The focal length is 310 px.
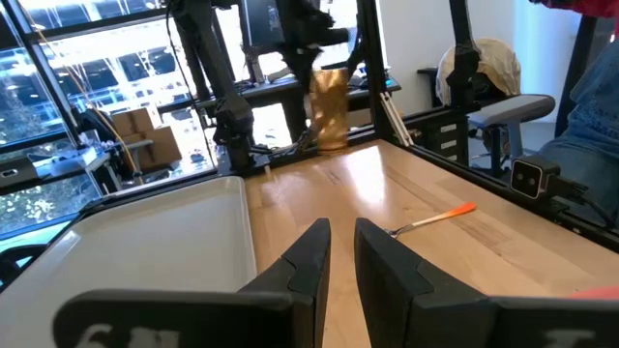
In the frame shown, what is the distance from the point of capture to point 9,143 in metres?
2.842

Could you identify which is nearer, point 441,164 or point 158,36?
point 441,164

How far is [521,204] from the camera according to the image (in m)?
0.415

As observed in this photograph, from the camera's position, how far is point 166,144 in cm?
276.1

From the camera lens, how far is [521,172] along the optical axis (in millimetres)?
404

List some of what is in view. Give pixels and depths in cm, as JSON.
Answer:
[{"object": "cup", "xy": [329, 106], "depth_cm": 70.9}]

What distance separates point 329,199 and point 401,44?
9.248 ft

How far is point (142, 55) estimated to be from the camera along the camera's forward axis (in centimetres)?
291.9

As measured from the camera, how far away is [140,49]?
114.30 inches

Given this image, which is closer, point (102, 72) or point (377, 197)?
point (377, 197)

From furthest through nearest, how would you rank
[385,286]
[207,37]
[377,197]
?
1. [207,37]
2. [377,197]
3. [385,286]

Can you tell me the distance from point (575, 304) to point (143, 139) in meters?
3.053

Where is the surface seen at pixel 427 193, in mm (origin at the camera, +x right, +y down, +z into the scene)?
(181, 26, 491)

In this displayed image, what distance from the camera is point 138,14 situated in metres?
2.814

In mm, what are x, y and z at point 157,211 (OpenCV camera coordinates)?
(-333, 74, 670)

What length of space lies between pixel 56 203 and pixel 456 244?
3518 mm

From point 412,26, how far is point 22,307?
10.552 feet

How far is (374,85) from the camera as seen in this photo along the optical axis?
0.756 metres
